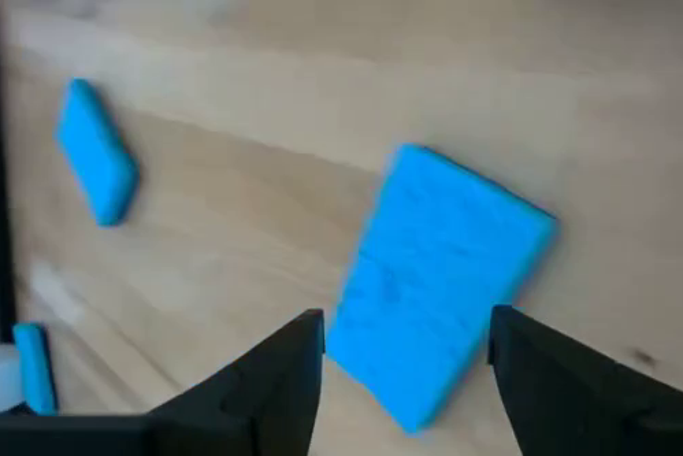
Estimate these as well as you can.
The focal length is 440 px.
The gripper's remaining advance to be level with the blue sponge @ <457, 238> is 0.060 metres.
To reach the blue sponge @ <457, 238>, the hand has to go right.
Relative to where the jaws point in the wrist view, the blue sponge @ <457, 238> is 0.002 metres up.
